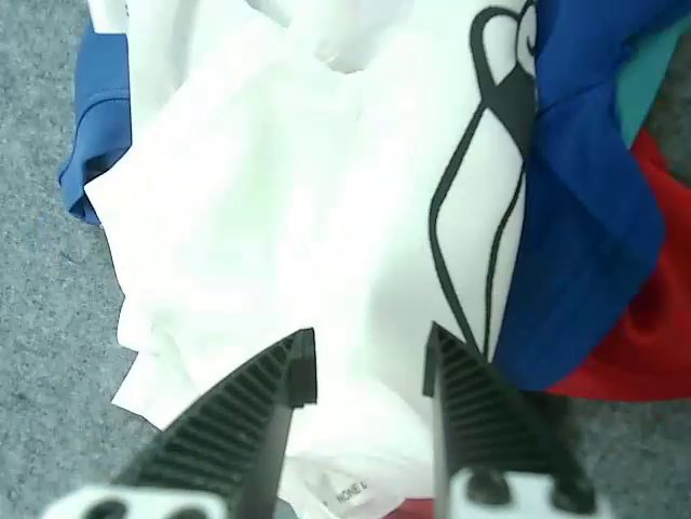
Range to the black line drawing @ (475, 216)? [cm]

Roughly 14.9 cm.

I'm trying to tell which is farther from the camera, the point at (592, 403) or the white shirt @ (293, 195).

The point at (592, 403) lies farther out.

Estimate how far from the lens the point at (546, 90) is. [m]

0.150 m from the camera.

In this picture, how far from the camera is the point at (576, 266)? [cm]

Roughly 15.9 cm from the viewpoint.

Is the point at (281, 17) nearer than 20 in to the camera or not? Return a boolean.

true

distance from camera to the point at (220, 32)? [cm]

17.5 cm or so.

